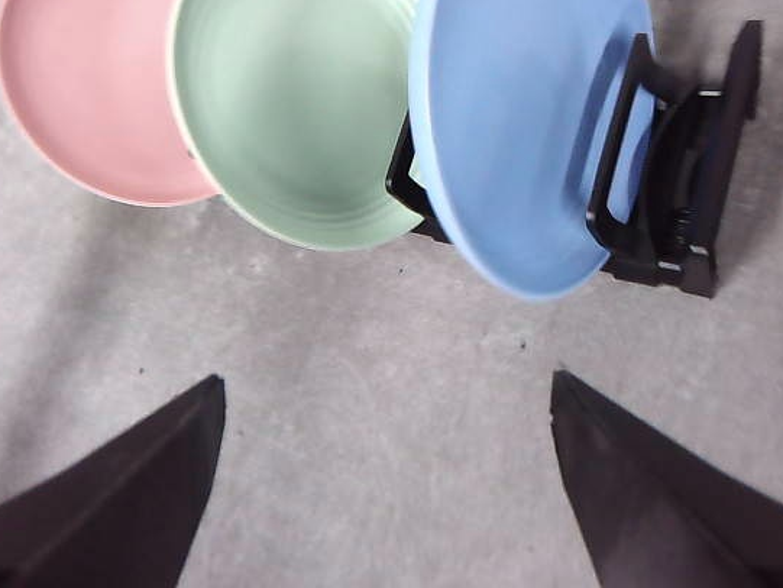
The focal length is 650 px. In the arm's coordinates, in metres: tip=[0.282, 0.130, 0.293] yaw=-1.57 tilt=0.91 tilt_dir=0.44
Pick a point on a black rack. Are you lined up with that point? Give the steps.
Black rack: pixel (665, 246)
Going straight down, the gripper lands at: (635, 486)
Gap right in the image ≈ 0.036 m
Gap up in the image ≈ 0.118 m
Image right, in the arm's axes = (cos(yaw), sin(yaw)) = (cos(-1.57), sin(-1.57)) = (0.001, -1.000)
Image up, in the arm's axes = (-sin(yaw), cos(yaw)) = (1.000, 0.001)
Move = gap right × image right + gap up × image up = 0.036 × (0.001, -1.000) + 0.118 × (1.000, 0.001) = (0.118, -0.036) m
New position = tip + move = (0.282, 0.130) + (0.118, -0.036) = (0.400, 0.094) m
Distance to move = √(0.118² + (-0.036)²) = 0.123 m
Lined up (within 0.02 m)? 0.123 ≥ 0.02, so no
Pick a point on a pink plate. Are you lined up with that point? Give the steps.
Pink plate: pixel (86, 5)
Going straight down, the gripper lands at: (635, 486)
Gap right in the image ≈ -0.301 m
Gap up in the image ≈ 0.319 m
Image right, in the arm's axes = (cos(yaw), sin(yaw)) = (cos(-1.57), sin(-1.57)) = (0.001, -1.000)
Image up, in the arm's axes = (-sin(yaw), cos(yaw)) = (1.000, 0.001)
Move = gap right × image right + gap up × image up = -0.301 × (0.001, -1.000) + 0.319 × (1.000, 0.001) = (0.319, 0.301) m
New position = tip + move = (0.282, 0.130) + (0.319, 0.301) = (0.601, 0.431) m
Distance to move = √(0.319² + 0.301²) = 0.439 m
Lined up (within 0.02 m)? 0.439 ≥ 0.02, so no
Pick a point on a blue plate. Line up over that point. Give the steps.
Blue plate: pixel (533, 5)
Going straight down, the gripper lands at: (635, 486)
Gap right in the image ≈ 0.003 m
Gap up in the image ≈ 0.215 m
Image right, in the arm's axes = (cos(yaw), sin(yaw)) = (cos(-1.57), sin(-1.57)) = (0.001, -1.000)
Image up, in the arm's axes = (-sin(yaw), cos(yaw)) = (1.000, 0.001)
Move = gap right × image right + gap up × image up = 0.003 × (0.001, -1.000) + 0.215 × (1.000, 0.001) = (0.215, -0.003) m
New position = tip + move = (0.282, 0.130) + (0.215, -0.003) = (0.497, 0.127) m
Distance to move = √(0.215² + (-0.003)²) = 0.215 m
Lined up before the move (within 0.02 m)? 0.215 ≥ 0.02, so no
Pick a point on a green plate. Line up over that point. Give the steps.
Green plate: pixel (288, 65)
Going straight down, the gripper lands at: (635, 486)
Gap right in the image ≈ -0.143 m
Gap up in the image ≈ 0.231 m
Image right, in the arm's axes = (cos(yaw), sin(yaw)) = (cos(-1.57), sin(-1.57)) = (0.001, -1.000)
Image up, in the arm's axes = (-sin(yaw), cos(yaw)) = (1.000, 0.001)
Move = gap right × image right + gap up × image up = -0.143 × (0.001, -1.000) + 0.231 × (1.000, 0.001) = (0.231, 0.143) m
New position = tip + move = (0.282, 0.130) + (0.231, 0.143) = (0.513, 0.273) m
Distance to move = √(0.231² + 0.143²) = 0.272 m
Lined up before the move (within 0.02 m)? 0.272 ≥ 0.02, so no
